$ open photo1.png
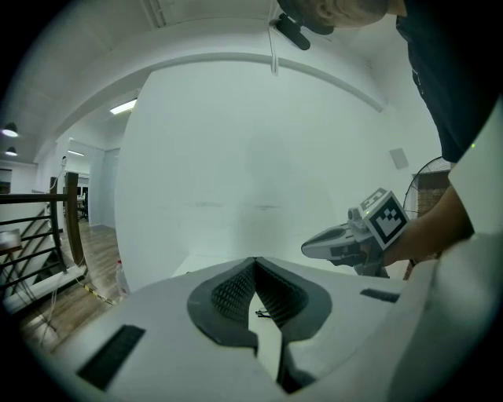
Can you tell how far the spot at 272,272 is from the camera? 8.2cm
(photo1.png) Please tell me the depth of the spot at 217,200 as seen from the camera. 59.6cm
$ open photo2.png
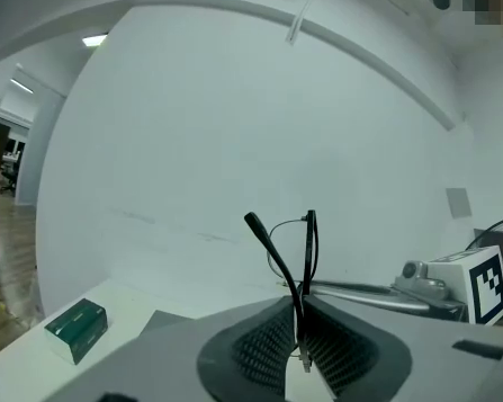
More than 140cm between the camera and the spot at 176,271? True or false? false
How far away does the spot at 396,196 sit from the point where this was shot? 64.4cm
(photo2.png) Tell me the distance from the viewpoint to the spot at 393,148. 65.3cm
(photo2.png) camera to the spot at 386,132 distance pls 65.6cm
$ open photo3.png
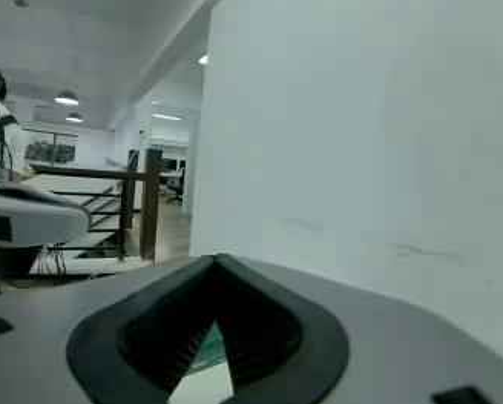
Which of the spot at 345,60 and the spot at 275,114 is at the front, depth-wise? the spot at 345,60
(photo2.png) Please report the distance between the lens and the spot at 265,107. 64.8cm
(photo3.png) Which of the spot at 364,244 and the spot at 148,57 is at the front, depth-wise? the spot at 364,244
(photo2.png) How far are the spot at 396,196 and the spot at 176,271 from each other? 104.8cm
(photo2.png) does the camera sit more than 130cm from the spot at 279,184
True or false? false
